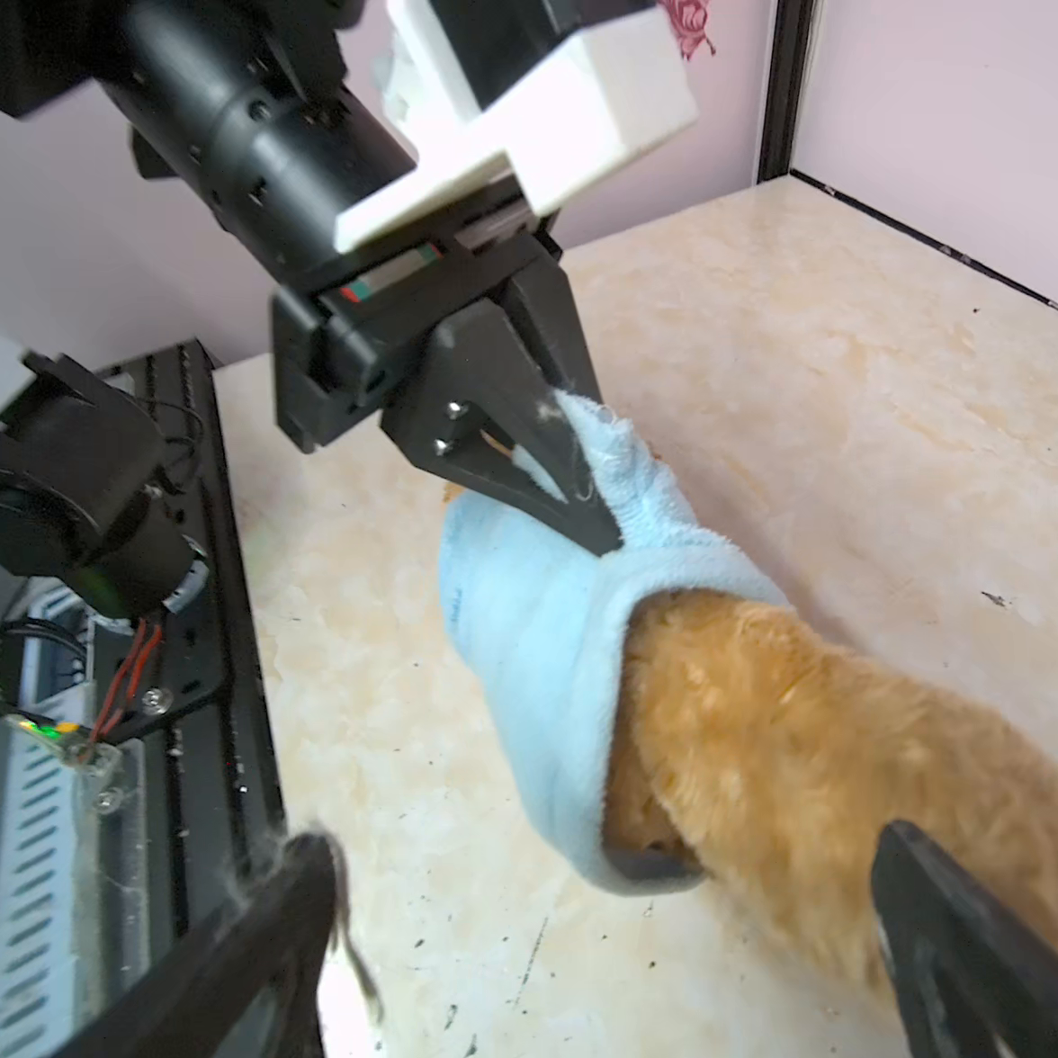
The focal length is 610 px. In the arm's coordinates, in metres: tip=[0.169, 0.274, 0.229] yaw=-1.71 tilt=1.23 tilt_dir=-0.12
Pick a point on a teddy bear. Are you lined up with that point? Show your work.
Teddy bear: at (837, 748)
Going straight down, the gripper lands at: (627, 1029)
Offset right in the image ≈ 0.051 m
Offset up in the image ≈ 0.027 m
Image right, in the arm's axes = (cos(yaw), sin(yaw)) = (cos(-1.71), sin(-1.71)) = (-0.139, -0.990)
Image up, in the arm's axes = (-sin(yaw), cos(yaw)) = (0.990, -0.139)
Move = offset right · image right + offset up · image up = 0.051 · (-0.139, -0.990) + 0.027 · (0.990, -0.139) = (0.020, -0.054) m
Target = tip + move = (0.169, 0.274) + (0.020, -0.054) = (0.189, 0.220) m
Distance to move = √(0.020² + (-0.054)²) = 0.058 m
Lined up (within 0.02 m)? 0.058 ≥ 0.02, so no
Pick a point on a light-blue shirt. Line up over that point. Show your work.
Light-blue shirt: at (538, 674)
Going straight down, the gripper lands at: (627, 1029)
Offset right in the image ≈ -0.021 m
Offset up in the image ≈ 0.067 m
Image right, in the arm's axes = (cos(yaw), sin(yaw)) = (cos(-1.71), sin(-1.71)) = (-0.139, -0.990)
Image up, in the arm's axes = (-sin(yaw), cos(yaw)) = (0.990, -0.139)
Move = offset right · image right + offset up · image up = -0.021 · (-0.139, -0.990) + 0.067 · (0.990, -0.139) = (0.069, 0.011) m
Target = tip + move = (0.169, 0.274) + (0.069, 0.011) = (0.238, 0.285) m
Distance to move = √(0.069² + 0.011²) = 0.070 m
Lined up before the move (within 0.02 m)? 0.070 ≥ 0.02, so no
